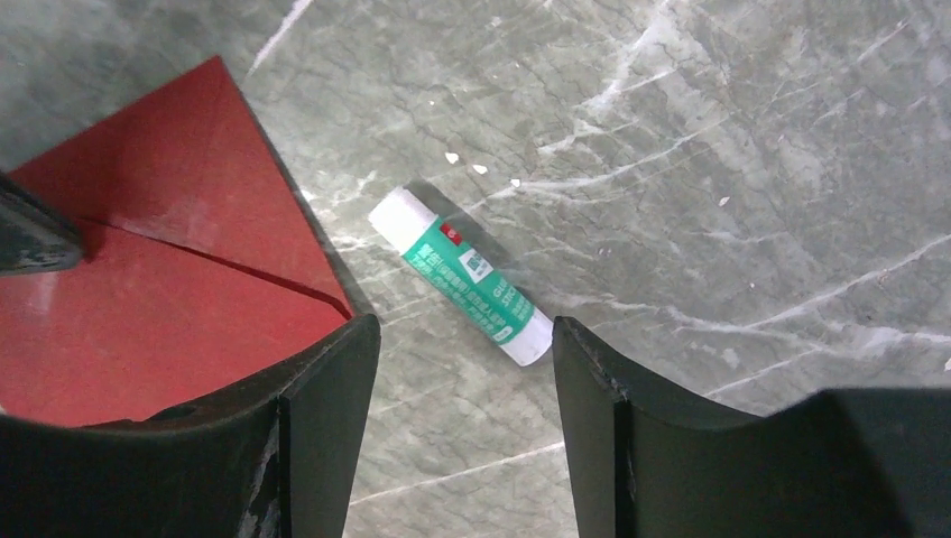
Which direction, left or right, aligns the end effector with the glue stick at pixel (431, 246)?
left
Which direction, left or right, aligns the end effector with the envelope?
left
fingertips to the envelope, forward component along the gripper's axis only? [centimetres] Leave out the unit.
3.0
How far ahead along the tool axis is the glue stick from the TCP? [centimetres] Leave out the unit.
2.8
